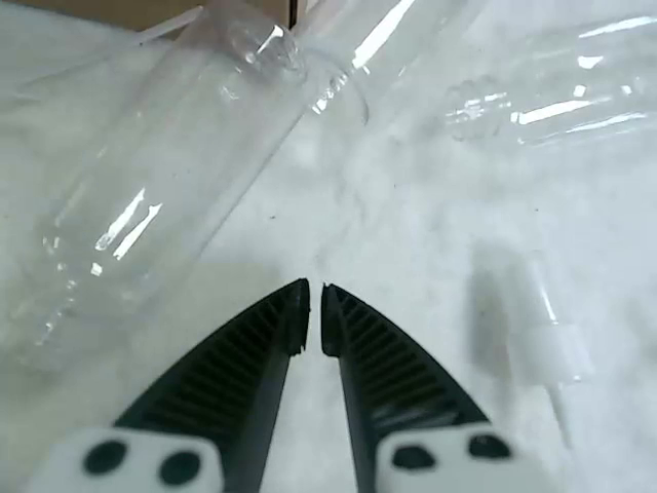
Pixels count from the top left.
Q1. How far off is the point at (270, 242) from whoever took this picture, in mm? Reply in plain English.
A1. 173 millimeters from the camera.

Q2. From this vantage point, how far off is the point at (112, 107), in mm? Reply in plain English.
A2. Somewhere near 173 millimeters.

Q3. Report the point-to-point distance between the point at (590, 250) and the point at (270, 242). (in mm) Reply in plain English.
A3. Close to 126 millimeters.

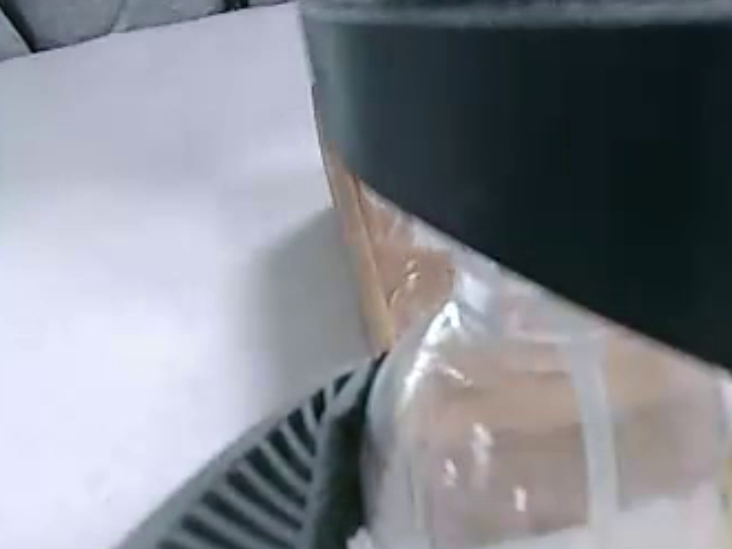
Q4. How far off is the upright bottle at (534, 463) from whoever took this picture, in mm? Reply in plain English.
A4. 110 millimeters from the camera.

Q5. From this vantage point, how far off is the point at (87, 459), in mm? Reply in plain English.
A5. Somewhere near 315 millimeters.

Q6. Report the point-to-point distance between the point at (458, 530) and the point at (34, 277). (in mm) Reply in plain English.
A6. Close to 303 millimeters.

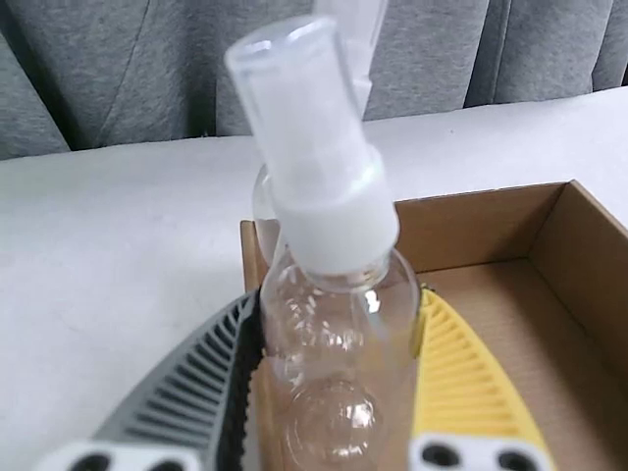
Q7. How far off is the point at (205, 338) from whoever took this picture, in mm? Reply in plain English.
A7. 107 millimeters from the camera.

Q8. From this vantage point, how far off is the point at (72, 215), in mm? Reply in plain English.
A8. Somewhere near 296 millimeters.

Q9. Report the point-to-point distance between the point at (483, 404) and the point at (482, 287). (in mm) Reply in plain English.
A9. Close to 157 millimeters.

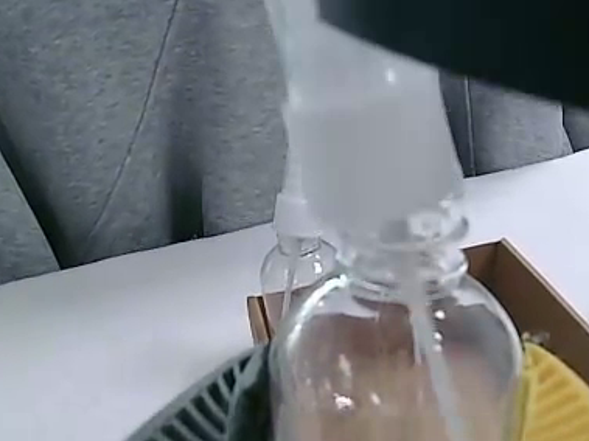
Q10. How far off is the point at (216, 305) from whoever took this picture, in mm? Reply in plain English.
A10. 470 millimeters from the camera.

Q11. From this vantage point, how far off is the point at (163, 269), in mm? Reply in plain English.
A11. Somewhere near 516 millimeters.

Q12. Report the point-to-point distance between the point at (216, 305) and the point at (103, 20). (in mm) Reply in plain English.
A12. Close to 201 millimeters.

